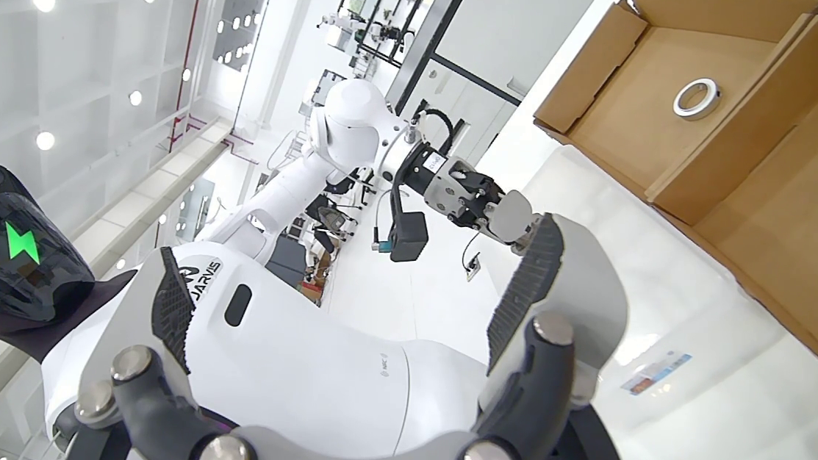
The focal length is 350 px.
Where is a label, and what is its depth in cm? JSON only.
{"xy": [661, 369], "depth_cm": 33.1}
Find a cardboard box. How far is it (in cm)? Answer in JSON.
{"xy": [722, 24], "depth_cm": 37.6}
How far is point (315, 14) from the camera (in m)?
6.173
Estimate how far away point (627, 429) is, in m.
0.342
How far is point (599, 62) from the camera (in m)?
0.547
